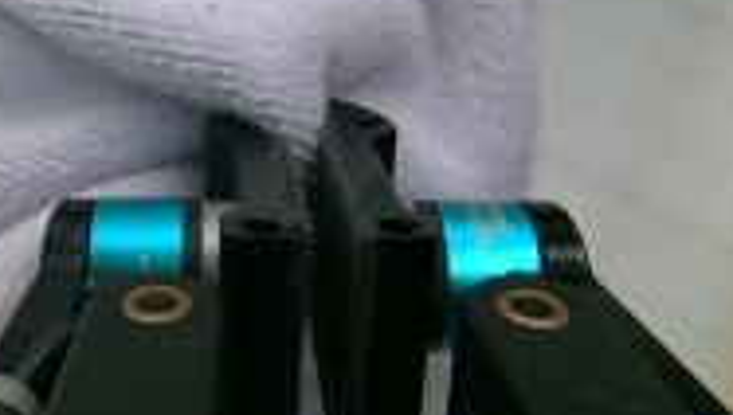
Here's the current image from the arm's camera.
(1) Report the depth value at pixel (691, 142).
1) 42.8 cm
2) 20.6 cm
Solution: 2
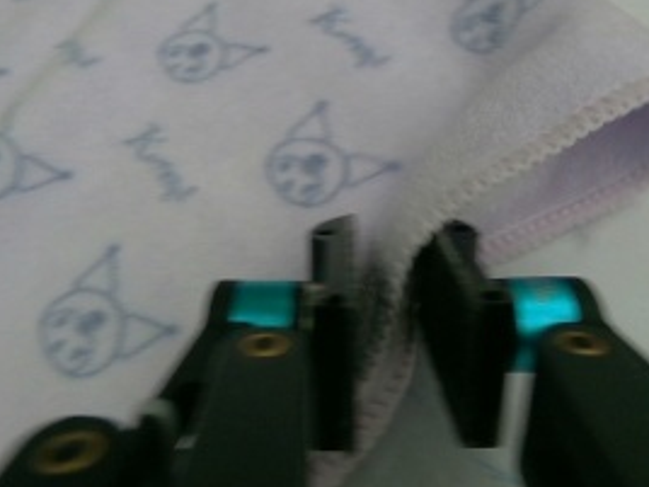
(2) Report the depth value at pixel (73, 352).
1) 11.6 cm
2) 7.3 cm
Solution: 1
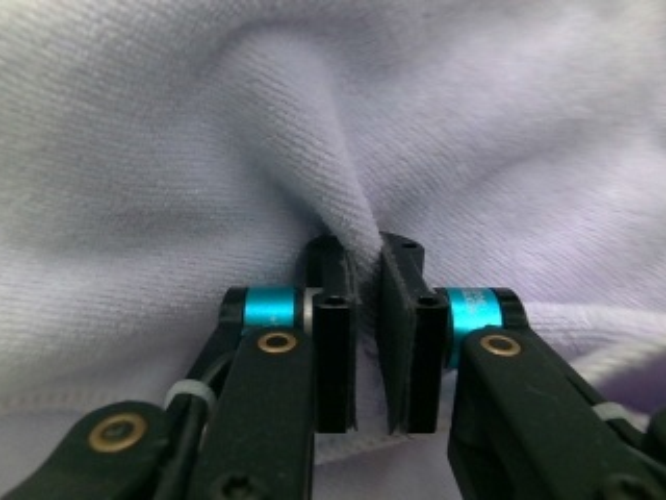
(3) Report the depth value at pixel (5, 280).
1) 8.8 cm
2) 12.6 cm
Solution: 1
